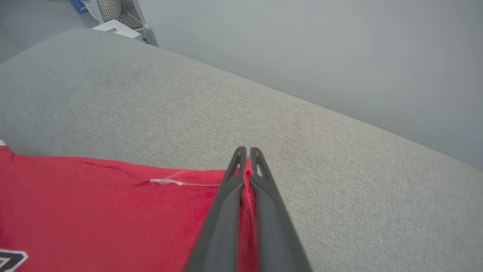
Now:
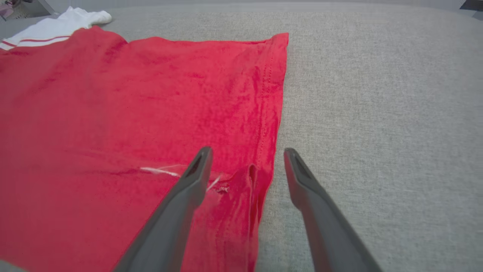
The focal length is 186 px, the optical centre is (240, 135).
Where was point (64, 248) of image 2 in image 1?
out of view
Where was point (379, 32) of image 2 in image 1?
[428, 201]
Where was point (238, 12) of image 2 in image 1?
[312, 127]
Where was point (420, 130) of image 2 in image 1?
out of view
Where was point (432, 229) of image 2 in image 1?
out of view
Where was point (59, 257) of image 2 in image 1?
out of view
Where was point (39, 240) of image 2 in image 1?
out of view
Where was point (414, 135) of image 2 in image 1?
out of view
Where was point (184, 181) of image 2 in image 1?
on the gripper
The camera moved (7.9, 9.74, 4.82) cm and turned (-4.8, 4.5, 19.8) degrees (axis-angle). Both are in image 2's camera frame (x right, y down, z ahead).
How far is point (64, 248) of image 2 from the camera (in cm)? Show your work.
Match in image 1: out of view, so can't triangulate
Depth ~ 12.4 cm
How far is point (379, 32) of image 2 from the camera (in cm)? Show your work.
Match in image 1: (428, 201)
Lens distortion: too large to triangulate
Depth ~ 20.3 cm
